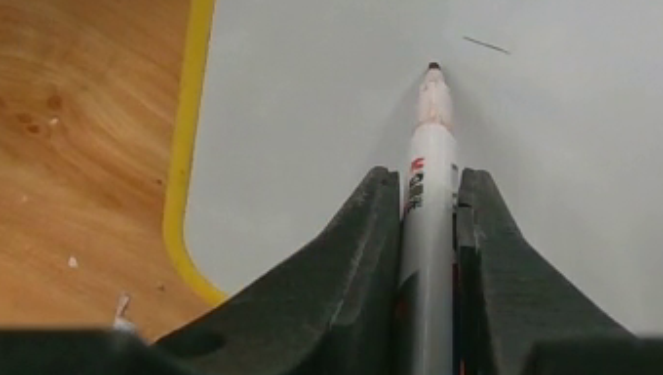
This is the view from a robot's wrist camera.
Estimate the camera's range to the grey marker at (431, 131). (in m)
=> 0.162 m
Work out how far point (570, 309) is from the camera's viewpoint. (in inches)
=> 3.4 in
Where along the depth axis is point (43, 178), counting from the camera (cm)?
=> 30.2 cm
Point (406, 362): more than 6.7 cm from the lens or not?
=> yes
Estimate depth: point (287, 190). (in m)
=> 0.230 m
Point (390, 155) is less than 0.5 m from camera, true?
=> yes
